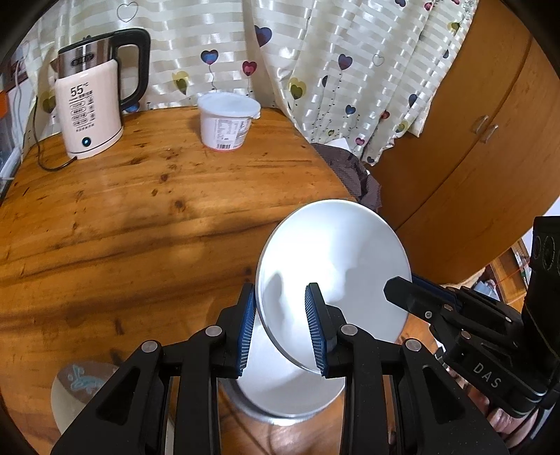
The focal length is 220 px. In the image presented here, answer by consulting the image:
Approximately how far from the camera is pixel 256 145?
423 mm

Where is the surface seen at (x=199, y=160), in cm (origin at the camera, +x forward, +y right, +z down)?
(34.9, -14.0, -13.2)

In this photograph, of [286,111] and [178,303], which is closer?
[178,303]

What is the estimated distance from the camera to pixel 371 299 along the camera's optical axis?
0.487 feet

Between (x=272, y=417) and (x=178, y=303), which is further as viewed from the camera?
(x=178, y=303)

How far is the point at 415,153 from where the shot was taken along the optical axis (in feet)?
2.531

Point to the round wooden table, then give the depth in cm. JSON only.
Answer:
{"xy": [140, 210], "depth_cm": 25.9}

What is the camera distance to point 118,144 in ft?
1.039

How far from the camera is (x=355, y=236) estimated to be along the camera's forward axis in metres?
0.153

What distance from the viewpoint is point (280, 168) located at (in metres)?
0.398

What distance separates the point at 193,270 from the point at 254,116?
277 millimetres

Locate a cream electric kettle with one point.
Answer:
[89,116]

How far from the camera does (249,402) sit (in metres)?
0.146

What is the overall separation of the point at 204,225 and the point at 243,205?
0.227ft

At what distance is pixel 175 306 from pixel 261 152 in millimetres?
330

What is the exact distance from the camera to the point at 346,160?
755 millimetres

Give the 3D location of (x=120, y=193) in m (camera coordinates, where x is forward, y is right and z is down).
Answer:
(0.262, -0.244, -0.064)

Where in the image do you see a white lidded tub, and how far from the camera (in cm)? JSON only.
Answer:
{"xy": [228, 123], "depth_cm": 32.5}

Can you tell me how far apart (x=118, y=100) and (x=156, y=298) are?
383 millimetres

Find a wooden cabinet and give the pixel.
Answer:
[473, 158]

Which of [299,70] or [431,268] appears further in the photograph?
[431,268]
